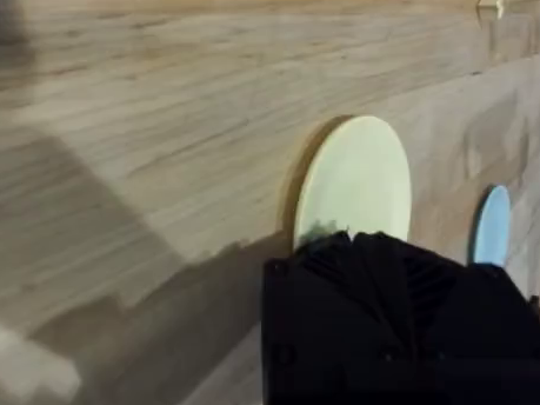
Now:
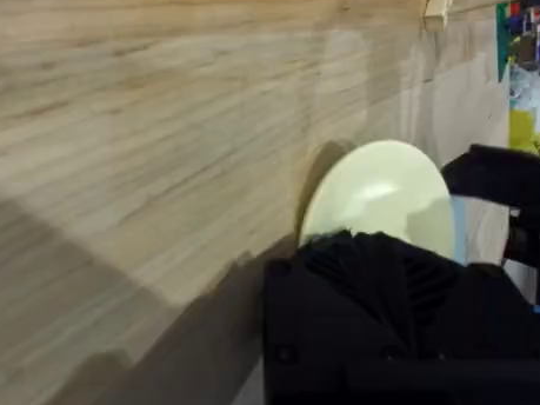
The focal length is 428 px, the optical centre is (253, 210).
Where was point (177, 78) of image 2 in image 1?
[192, 51]
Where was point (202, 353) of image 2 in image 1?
[200, 304]
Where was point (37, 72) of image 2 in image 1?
[62, 38]
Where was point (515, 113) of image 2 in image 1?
out of view
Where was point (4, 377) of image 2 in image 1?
[19, 288]
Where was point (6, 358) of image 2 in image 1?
[21, 273]
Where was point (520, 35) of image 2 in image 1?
out of view
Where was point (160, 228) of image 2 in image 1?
[166, 185]
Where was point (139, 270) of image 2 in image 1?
[144, 219]
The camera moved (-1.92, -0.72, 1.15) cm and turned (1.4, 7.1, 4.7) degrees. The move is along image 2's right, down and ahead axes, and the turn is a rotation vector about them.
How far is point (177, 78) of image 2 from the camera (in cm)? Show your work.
In image 1: (192, 51)
Lens distortion: small
Without the rotation = (192, 51) rotated by (-1.4, -7.1, -4.7) degrees = (125, 66)
Shift in x = 125 - 177 = -52 px
Pixels from centre = 125 - 253 = -128 px
Depth = (focal length * move right - pixels from centre * move ahead) / shift = (428 * (-1.92) - (-128) * 1.15) / (-52) = (-821.76 - (-147.2)) / (-52) = -674.56 / (-52) = 13.0 cm
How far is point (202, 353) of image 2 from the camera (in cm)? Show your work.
In image 1: (200, 304)
Lens distortion: small
Without the rotation = (200, 304) rotated by (-1.4, -7.1, -4.7) degrees = (153, 324)
Shift in x = 153 - 202 = -49 px
Pixels from centre = 153 - 253 = -100 px
Depth = (focal length * move right - pixels from centre * move ahead) / shift = (428 * (-1.92) - (-100) * 1.15) / (-49) = (-821.76 - (-115)) / (-49) = -706.76 / (-49) = 14.4 cm
